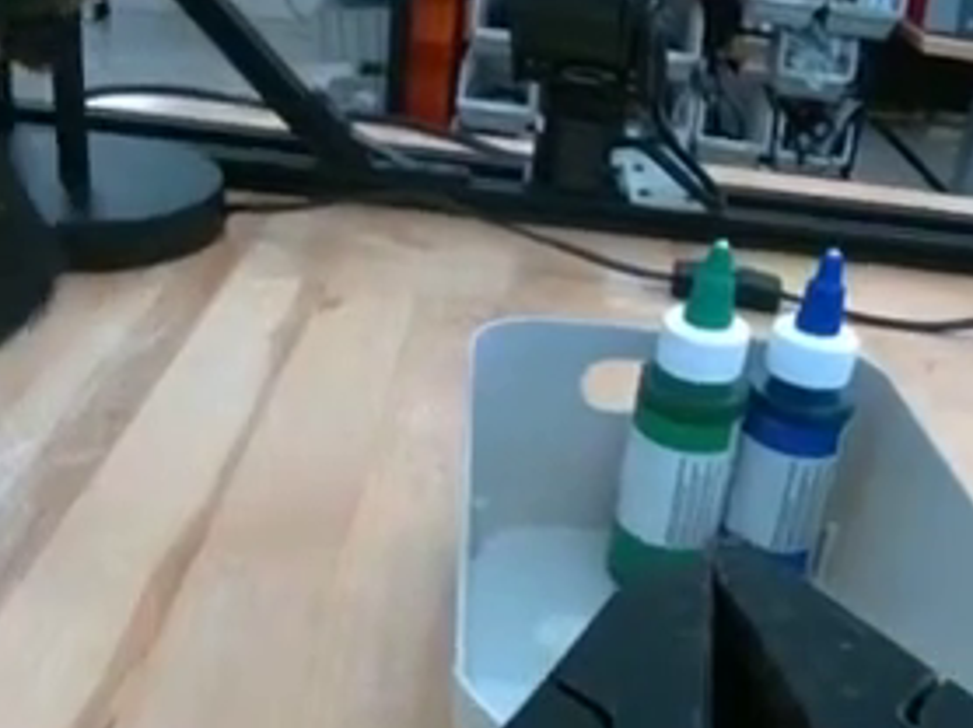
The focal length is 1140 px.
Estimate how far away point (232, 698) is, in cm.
31.9
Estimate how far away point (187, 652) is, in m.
0.33
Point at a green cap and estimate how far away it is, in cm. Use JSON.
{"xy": [708, 313], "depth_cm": 33.6}
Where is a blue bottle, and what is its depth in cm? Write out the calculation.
Position in the image: (803, 397)
Endpoints: (755, 393), (850, 418)
Size in pixels = √((850 − 755)² + (418 − 393)²) = 98 px
True size ≈ 3.0 cm
Distance from the camera = focal length × true size / size in pixels = 1140 × 3.0 / 98 = 34.9 cm
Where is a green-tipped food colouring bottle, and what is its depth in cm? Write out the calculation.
Position in the image: (694, 393)
Endpoints: (634, 404), (737, 426)
Size in pixels = √((737 − 634)² + (426 − 404)²) = 105 px
True size ≈ 3.2 cm
Distance from the camera = focal length × true size / size in pixels = 1140 × 3.2 / 105 = 34.7 cm
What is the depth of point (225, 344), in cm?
50.6
